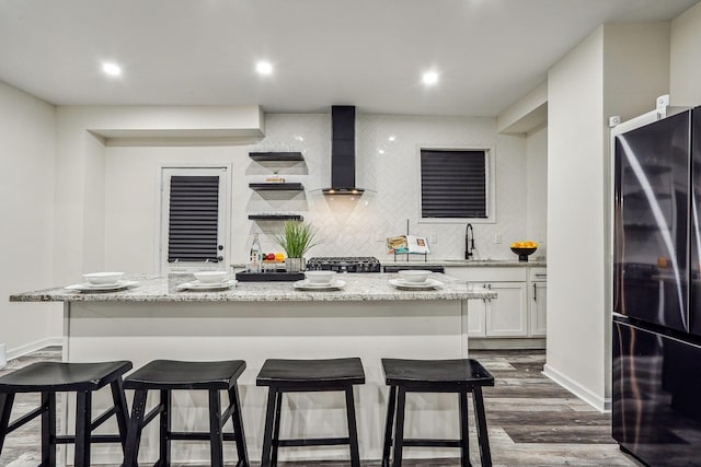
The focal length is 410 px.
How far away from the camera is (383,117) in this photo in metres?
5.00

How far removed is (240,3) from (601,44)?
2461mm

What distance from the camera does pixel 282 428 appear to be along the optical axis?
2.11 metres

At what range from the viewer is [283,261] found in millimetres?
3295

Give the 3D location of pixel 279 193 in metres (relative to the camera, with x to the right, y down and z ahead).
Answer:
(-0.85, -0.49, 4.96)

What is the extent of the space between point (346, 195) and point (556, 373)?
284cm

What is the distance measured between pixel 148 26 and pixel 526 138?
417 cm

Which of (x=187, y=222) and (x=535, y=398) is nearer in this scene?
(x=535, y=398)

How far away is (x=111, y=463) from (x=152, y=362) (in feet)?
2.56

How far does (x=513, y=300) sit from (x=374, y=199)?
1.92 meters

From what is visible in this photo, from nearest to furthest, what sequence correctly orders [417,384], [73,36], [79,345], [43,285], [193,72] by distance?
[417,384] → [79,345] → [73,36] → [193,72] → [43,285]

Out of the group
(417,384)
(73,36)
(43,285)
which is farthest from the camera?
(43,285)

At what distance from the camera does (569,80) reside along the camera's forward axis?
3303 mm

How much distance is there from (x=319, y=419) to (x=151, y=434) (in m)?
0.87

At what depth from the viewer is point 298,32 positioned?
2.99 meters

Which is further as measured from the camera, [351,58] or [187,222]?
[187,222]

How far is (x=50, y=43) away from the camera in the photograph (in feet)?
10.3

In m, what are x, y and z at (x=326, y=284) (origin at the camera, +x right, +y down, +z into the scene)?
(-0.12, 0.25, 2.02)

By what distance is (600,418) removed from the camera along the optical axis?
2.75 meters

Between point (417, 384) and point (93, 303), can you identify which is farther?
point (93, 303)

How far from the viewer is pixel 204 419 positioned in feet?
6.90

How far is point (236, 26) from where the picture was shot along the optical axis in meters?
2.90

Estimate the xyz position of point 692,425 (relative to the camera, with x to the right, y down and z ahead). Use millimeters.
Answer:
(1454, 819, 1753)
